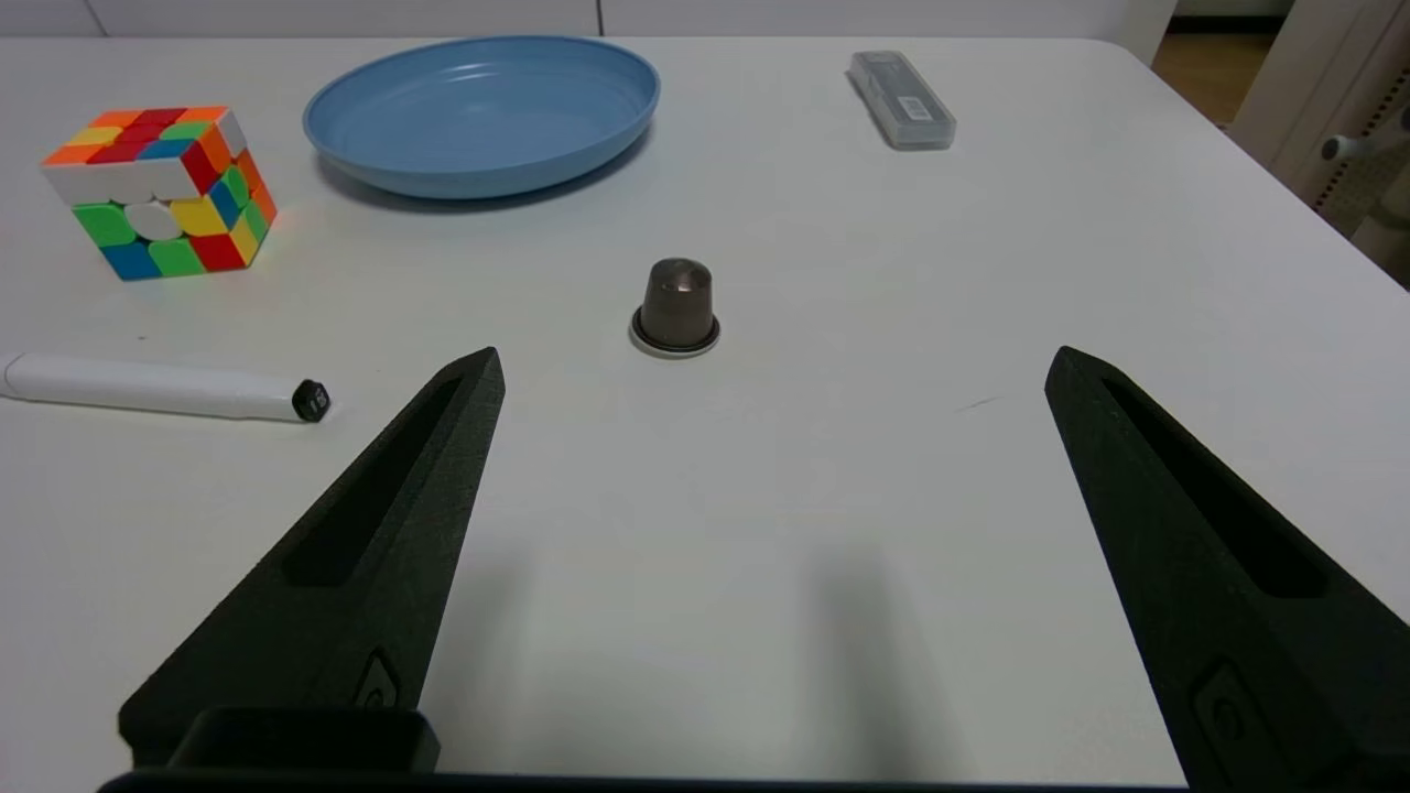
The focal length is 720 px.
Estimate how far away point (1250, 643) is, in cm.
6.9
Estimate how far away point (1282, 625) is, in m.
0.067
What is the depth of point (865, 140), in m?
0.425
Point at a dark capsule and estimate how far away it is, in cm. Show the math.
Location: (674, 306)
Opposite edges: (675, 258), (675, 356)
Apparent size = 356 − 258 = 98 px
Physical size ≈ 3.8 cm
Distance = focal length × physical size ÷ apparent size = 720 × 3.8 ÷ 98 = 27.9 cm
